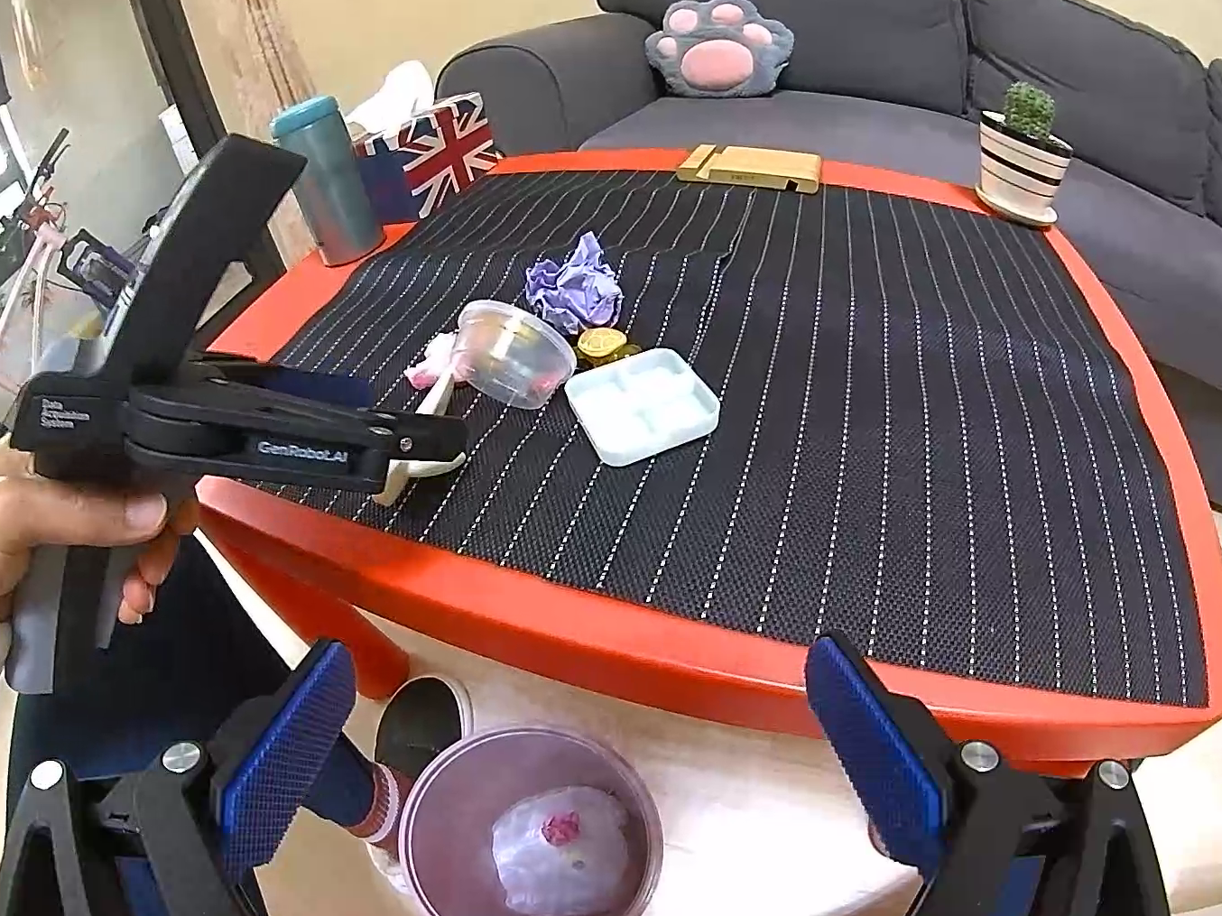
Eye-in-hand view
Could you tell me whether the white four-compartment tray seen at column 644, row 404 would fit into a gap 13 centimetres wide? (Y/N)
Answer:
Y
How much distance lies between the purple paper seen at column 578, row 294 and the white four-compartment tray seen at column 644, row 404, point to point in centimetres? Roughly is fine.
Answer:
About 8 centimetres apart.
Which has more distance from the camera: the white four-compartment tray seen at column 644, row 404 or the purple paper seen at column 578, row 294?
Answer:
The purple paper sits farther back.
